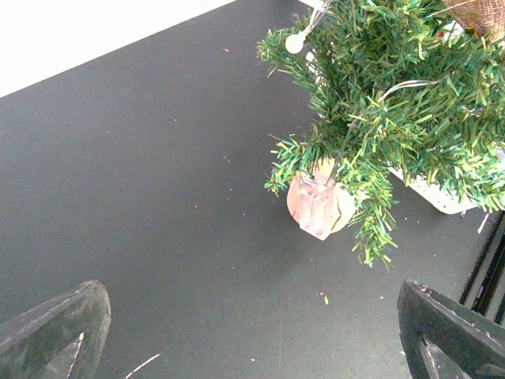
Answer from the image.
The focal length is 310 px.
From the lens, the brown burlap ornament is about 6.5 inches away.
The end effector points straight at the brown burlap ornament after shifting 4.8 inches right and 3.3 inches up.
